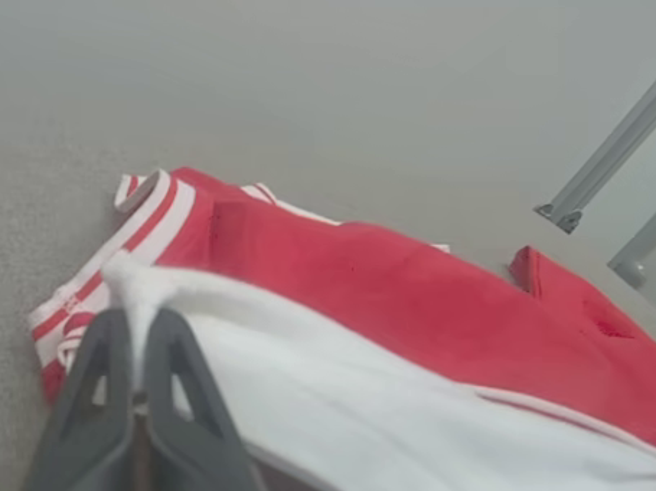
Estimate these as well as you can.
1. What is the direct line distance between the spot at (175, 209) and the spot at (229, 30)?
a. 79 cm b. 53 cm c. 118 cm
b. 53 cm
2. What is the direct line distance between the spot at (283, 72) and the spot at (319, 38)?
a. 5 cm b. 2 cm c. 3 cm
a. 5 cm
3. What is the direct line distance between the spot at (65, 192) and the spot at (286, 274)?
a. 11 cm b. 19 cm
a. 11 cm
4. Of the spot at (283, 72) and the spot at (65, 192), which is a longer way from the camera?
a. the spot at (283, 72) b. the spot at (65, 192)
a. the spot at (283, 72)
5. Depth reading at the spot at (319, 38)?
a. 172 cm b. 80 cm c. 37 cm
b. 80 cm
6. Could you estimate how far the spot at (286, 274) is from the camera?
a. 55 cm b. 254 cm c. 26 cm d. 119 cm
c. 26 cm
